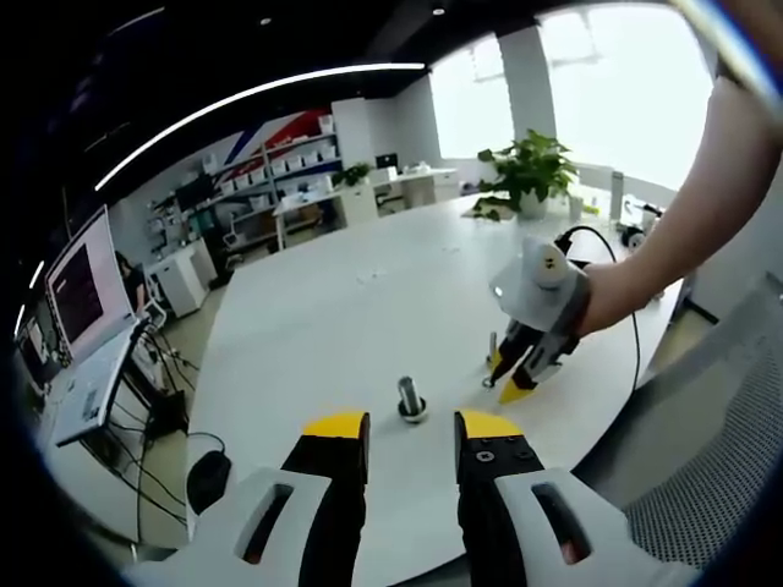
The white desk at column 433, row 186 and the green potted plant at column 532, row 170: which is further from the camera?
white desk

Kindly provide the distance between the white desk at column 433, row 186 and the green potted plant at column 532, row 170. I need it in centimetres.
269.4

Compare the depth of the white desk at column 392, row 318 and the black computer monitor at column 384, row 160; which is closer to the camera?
white desk

